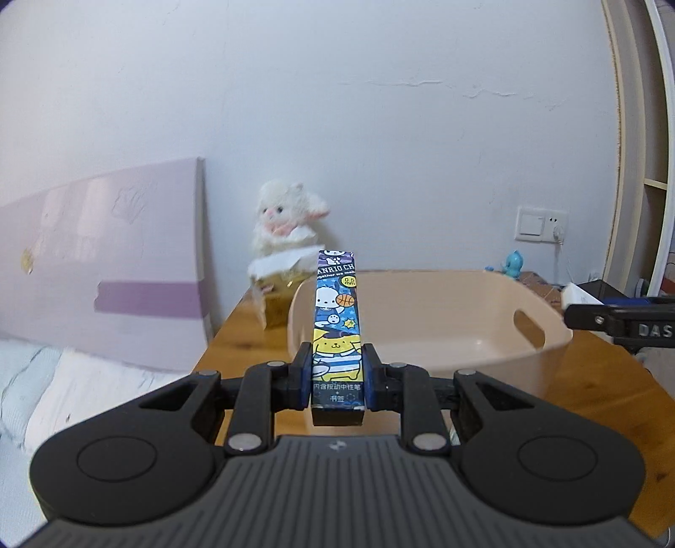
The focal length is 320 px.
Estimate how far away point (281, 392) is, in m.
0.097
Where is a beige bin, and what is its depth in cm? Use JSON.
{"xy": [444, 322], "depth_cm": 45.1}
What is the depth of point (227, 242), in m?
0.762
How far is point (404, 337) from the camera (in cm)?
45.7
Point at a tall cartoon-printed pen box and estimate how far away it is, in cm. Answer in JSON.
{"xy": [338, 404], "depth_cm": 11.1}
